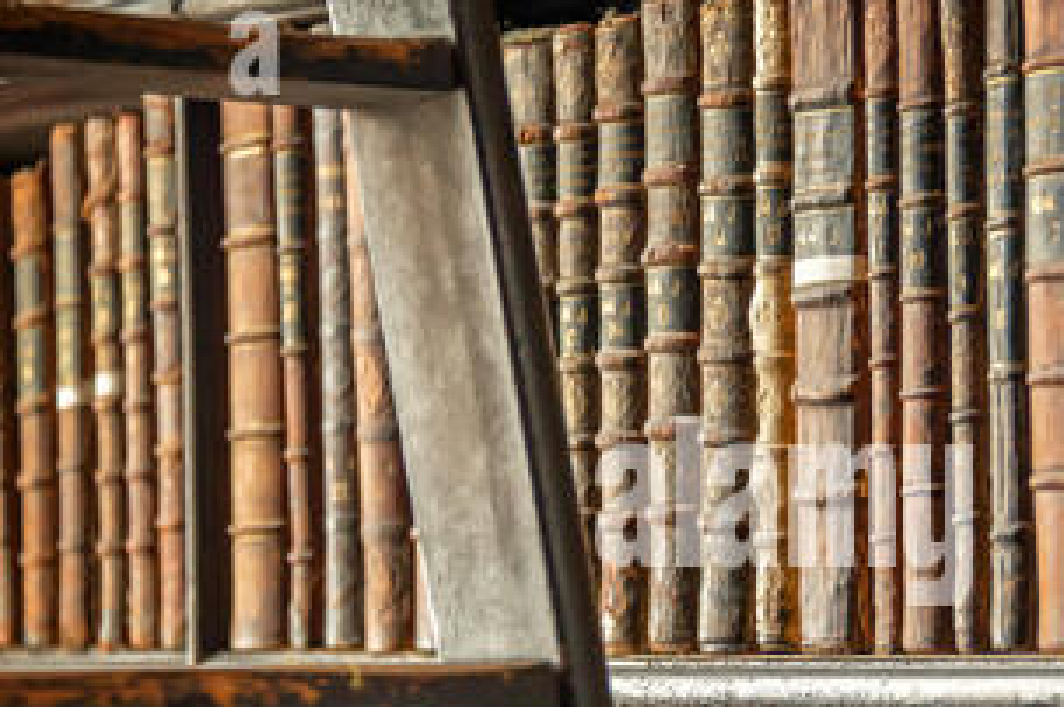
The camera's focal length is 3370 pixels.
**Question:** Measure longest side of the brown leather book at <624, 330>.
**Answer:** Around 0.26 m long.

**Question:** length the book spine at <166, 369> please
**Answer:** Maybe 0.25 m.

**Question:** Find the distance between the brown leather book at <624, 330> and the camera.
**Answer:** Maybe 1.36 m.

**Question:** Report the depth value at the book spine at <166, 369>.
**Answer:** It's roughly 1.54 m from the lens.

